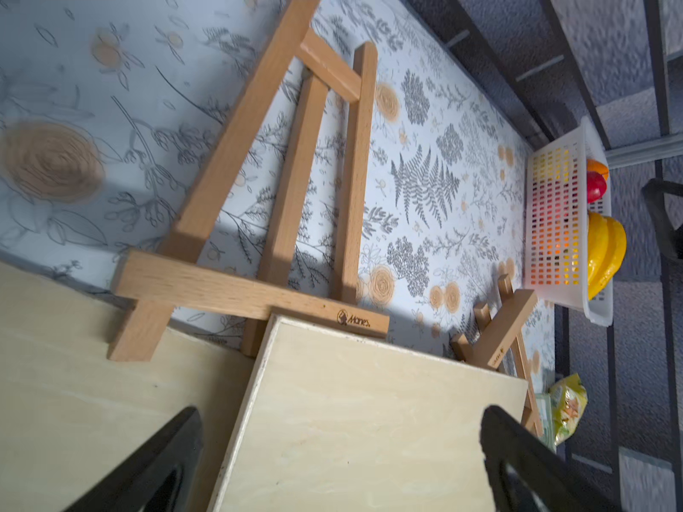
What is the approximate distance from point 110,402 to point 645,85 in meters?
0.839

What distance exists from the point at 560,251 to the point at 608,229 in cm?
13.9

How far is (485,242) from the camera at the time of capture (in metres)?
0.476

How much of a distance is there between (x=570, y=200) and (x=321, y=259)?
51.5cm

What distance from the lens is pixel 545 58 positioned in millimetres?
476

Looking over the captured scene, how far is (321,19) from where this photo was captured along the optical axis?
26.9 centimetres

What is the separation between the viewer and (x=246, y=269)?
214 millimetres

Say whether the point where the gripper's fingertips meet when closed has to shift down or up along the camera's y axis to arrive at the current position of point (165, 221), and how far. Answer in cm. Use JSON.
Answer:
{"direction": "up", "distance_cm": 7.0}

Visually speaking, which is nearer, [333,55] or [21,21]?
[21,21]

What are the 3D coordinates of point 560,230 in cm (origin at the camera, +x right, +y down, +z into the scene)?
(40.1, -4.4, 53.0)

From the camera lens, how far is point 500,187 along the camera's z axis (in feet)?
1.722

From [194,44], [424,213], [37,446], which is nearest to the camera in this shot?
[37,446]

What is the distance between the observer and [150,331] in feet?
0.524

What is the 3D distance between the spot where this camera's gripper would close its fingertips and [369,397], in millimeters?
137

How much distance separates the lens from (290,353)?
17.8cm

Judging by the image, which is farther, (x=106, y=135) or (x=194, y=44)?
(x=194, y=44)

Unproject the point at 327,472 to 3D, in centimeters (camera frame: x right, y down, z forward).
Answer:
(-1.0, 13.9, 19.8)

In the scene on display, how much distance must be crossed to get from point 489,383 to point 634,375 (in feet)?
1.917

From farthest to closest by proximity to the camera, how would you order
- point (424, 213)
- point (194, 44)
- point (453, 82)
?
point (453, 82)
point (424, 213)
point (194, 44)

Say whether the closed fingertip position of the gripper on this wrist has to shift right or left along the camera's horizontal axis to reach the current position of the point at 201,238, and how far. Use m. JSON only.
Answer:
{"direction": "left", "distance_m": 0.083}

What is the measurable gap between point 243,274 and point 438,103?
34.8cm

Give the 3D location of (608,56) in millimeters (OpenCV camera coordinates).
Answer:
(429, -301, 465)

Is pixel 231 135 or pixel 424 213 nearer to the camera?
pixel 231 135

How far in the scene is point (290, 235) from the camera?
0.226m

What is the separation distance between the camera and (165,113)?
0.181 metres

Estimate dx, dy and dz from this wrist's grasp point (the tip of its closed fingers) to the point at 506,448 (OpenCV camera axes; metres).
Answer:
(0.045, -0.002, -0.018)

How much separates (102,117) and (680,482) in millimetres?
1042
